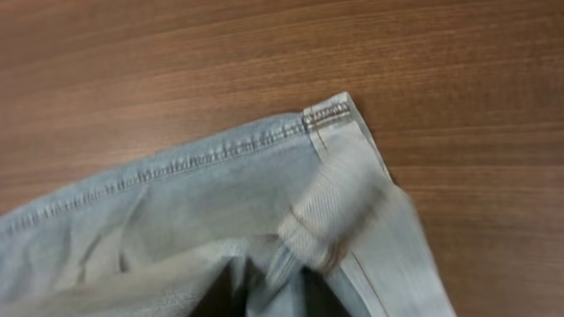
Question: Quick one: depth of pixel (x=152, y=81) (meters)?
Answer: It's roughly 0.279 m from the lens.

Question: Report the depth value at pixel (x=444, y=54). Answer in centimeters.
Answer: Roughly 21.8 cm from the viewpoint.

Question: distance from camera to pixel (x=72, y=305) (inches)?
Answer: Its depth is about 10.0 in.

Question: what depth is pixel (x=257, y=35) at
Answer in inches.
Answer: 10.2 in or so.

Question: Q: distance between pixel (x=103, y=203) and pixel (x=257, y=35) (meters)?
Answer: I get 0.194 m.

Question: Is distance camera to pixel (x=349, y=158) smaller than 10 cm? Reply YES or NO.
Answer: NO

